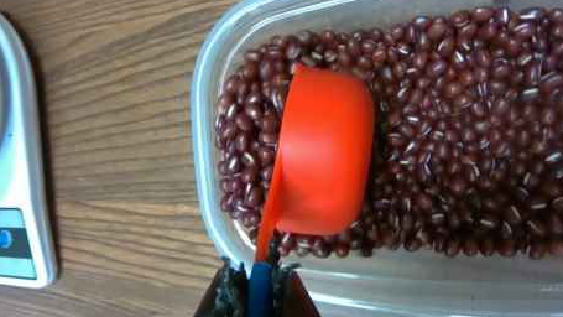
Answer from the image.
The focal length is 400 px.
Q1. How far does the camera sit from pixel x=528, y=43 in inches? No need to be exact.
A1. ~6 in

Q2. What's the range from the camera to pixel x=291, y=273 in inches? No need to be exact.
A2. ~4 in

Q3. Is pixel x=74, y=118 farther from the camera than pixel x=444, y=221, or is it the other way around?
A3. pixel x=74, y=118

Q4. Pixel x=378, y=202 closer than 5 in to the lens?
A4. no

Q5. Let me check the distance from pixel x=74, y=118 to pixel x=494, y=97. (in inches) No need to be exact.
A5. ~10 in

